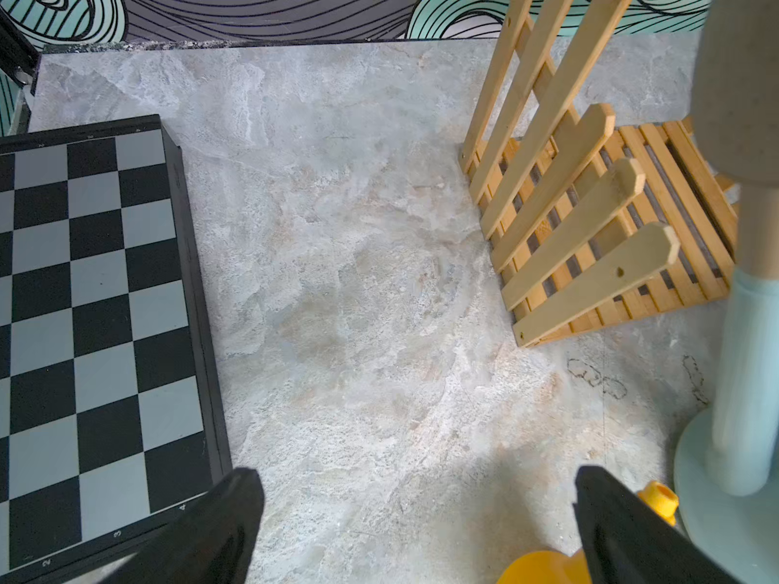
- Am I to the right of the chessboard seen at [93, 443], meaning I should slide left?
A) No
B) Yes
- B) Yes
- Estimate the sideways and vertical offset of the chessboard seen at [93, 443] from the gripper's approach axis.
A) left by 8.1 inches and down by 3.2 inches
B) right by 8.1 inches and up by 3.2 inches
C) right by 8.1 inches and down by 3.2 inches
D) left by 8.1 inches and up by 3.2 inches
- A) left by 8.1 inches and down by 3.2 inches
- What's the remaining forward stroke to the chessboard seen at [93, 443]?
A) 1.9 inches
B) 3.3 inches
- B) 3.3 inches
